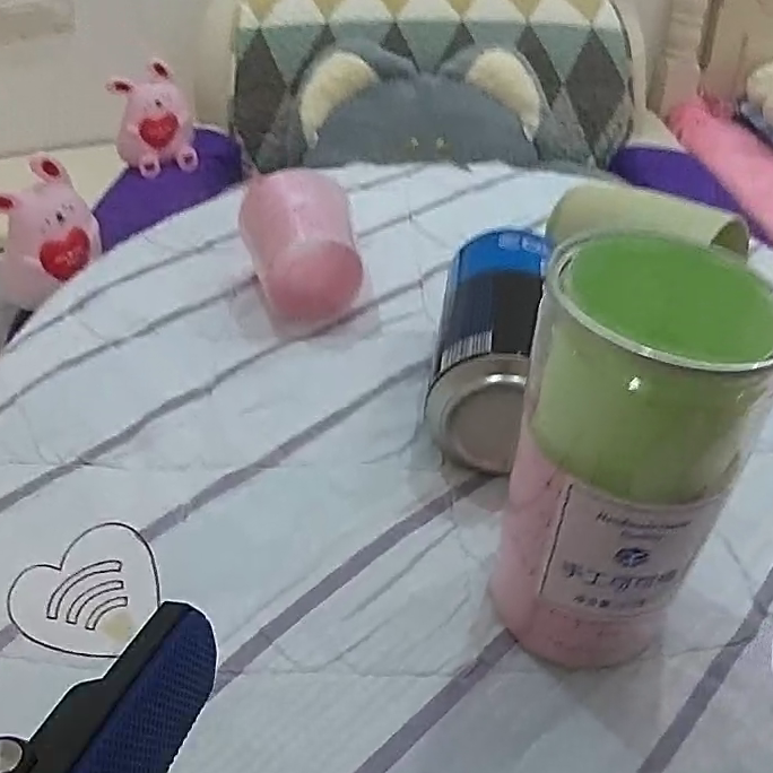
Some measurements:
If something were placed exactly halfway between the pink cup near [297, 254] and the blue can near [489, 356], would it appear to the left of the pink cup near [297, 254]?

No.

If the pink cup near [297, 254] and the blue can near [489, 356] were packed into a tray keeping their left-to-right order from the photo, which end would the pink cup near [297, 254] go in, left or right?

Left.

